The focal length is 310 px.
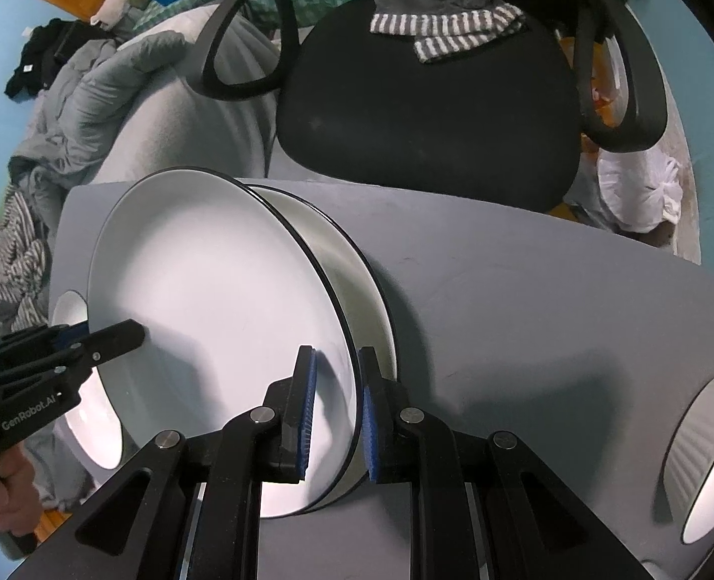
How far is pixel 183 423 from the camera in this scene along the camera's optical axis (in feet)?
0.448

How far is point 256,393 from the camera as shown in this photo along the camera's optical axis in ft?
0.427

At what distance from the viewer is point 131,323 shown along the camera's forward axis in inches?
5.27

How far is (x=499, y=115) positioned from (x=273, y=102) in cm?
81.4

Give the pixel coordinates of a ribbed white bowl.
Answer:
(712, 457)

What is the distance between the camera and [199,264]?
0.126 meters

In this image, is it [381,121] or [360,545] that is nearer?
[360,545]

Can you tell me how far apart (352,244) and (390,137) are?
0.293m

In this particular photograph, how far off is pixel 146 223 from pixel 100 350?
69 mm

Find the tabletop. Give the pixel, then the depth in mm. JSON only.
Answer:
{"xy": [519, 307], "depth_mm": 127}

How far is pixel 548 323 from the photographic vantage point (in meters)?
0.123

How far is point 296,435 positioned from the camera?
69mm

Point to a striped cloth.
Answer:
(450, 25)

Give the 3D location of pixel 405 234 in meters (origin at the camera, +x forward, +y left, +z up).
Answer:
(0.141, -0.023, 0.026)

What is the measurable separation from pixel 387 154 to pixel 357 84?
0.409ft

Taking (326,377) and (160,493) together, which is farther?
(326,377)

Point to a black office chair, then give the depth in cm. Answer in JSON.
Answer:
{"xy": [426, 122], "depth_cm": 34.5}

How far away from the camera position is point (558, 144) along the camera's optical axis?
0.296 metres

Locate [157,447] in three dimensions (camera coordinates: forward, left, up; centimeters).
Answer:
(5.8, 4.9, -4.1)

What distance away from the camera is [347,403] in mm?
103
